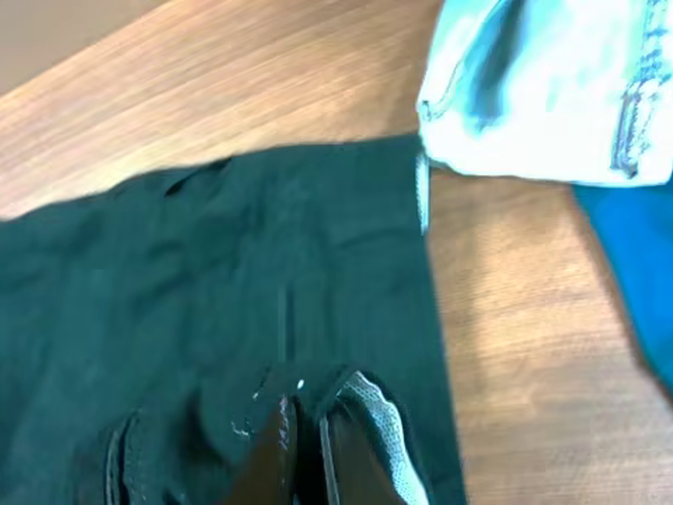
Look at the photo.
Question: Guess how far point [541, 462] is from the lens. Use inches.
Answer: Looks like 8.4 in.

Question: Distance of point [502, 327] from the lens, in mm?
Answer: Roughly 235 mm from the viewpoint.

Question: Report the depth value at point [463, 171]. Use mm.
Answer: Depth: 260 mm.

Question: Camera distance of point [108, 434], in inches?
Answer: I'd estimate 11.2 in.

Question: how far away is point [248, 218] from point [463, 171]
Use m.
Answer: Close to 0.134 m.

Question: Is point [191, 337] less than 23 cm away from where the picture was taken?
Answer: Nope

